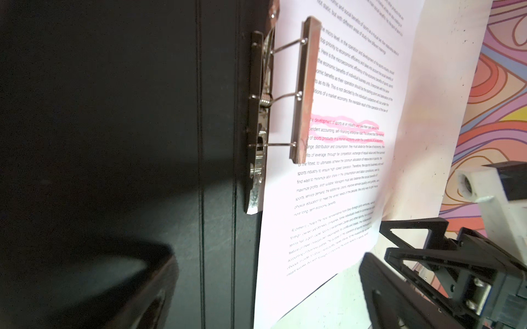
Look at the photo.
<question>Sorting items by how far they are from the camera, closest first, does the files come after the metal spine clip?
1) yes 2) no</question>
<answer>1</answer>
<question>With a depth crop keeping only points closer than some threshold, which of the metal spine clip or the files could be kept while the other is removed?
1) the files 2) the metal spine clip</question>
<answer>2</answer>
<question>If the files slid a bit rightward in the camera's view, would the room between it and the gripper become smaller or larger?
1) smaller 2) larger</question>
<answer>2</answer>
